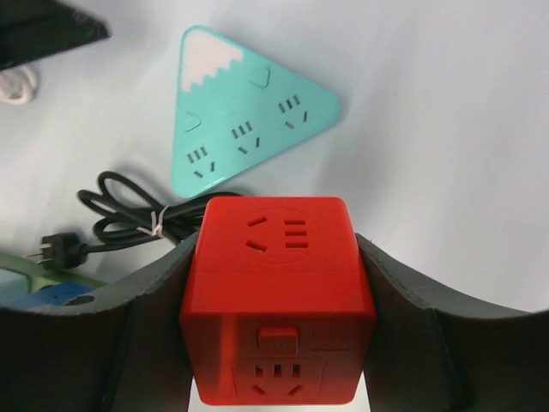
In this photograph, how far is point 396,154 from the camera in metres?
0.274

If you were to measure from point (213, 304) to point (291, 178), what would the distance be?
0.204m

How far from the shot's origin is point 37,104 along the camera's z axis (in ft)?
1.134

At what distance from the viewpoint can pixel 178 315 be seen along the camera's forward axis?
3.80 inches

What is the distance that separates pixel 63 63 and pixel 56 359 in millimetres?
388

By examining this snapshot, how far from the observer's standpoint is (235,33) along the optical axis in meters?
0.304

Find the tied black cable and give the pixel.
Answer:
[129, 219]

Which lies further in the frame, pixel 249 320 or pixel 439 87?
pixel 439 87

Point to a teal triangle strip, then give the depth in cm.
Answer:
[244, 116], 28.3 cm

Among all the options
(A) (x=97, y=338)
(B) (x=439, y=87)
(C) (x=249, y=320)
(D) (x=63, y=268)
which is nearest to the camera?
(A) (x=97, y=338)

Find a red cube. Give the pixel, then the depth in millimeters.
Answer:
[283,240], 117 millimeters

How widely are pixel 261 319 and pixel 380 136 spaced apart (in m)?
0.222

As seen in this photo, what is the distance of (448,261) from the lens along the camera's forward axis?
26.5 cm

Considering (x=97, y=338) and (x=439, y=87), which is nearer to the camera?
(x=97, y=338)

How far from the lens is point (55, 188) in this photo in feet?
1.114

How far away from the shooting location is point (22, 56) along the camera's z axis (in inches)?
9.29

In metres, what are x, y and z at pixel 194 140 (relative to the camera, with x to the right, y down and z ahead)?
(-0.073, -0.059, 0.292)

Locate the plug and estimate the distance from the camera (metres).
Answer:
(53, 253), 0.313 metres

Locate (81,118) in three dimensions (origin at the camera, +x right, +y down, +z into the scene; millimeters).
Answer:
(-199, -91, 335)

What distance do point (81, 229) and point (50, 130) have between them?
110mm

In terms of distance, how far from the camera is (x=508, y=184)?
257mm
